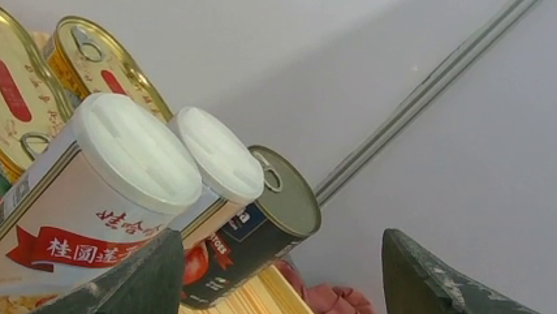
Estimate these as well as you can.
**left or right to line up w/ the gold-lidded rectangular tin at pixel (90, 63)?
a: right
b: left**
b

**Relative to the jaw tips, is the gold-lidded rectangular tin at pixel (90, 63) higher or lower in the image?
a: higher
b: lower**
a

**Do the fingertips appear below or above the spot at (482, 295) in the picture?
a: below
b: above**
b

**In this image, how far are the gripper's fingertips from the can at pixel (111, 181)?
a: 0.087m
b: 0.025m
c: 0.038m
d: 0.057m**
a

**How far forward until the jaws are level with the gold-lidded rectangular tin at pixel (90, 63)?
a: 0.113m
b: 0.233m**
b

